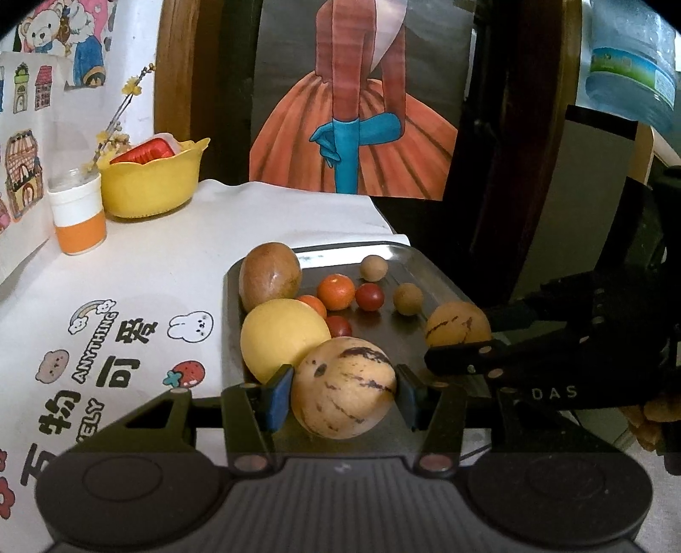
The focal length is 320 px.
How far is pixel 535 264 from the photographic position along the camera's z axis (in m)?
0.723

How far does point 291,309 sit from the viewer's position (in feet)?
0.607

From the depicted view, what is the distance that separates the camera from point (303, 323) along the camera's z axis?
0.181 m

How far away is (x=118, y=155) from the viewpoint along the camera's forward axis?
0.336m

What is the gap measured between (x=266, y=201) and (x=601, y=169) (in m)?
0.693

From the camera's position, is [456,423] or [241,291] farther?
[241,291]

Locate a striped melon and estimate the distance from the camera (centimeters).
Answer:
(343, 387), 12.5 centimeters

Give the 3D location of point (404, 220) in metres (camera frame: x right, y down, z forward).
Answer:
(0.191, -0.235, 0.966)

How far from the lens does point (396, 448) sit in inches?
6.54

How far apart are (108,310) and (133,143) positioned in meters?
0.447

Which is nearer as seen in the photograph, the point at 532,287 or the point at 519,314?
the point at 519,314

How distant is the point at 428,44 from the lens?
0.649 m

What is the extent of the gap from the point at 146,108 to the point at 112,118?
78 millimetres

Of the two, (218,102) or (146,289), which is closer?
(146,289)

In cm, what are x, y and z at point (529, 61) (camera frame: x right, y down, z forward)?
(52.2, -65.8, 58.5)

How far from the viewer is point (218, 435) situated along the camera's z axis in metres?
0.160

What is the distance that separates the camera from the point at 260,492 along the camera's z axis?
0.049 m

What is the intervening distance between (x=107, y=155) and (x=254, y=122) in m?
0.472
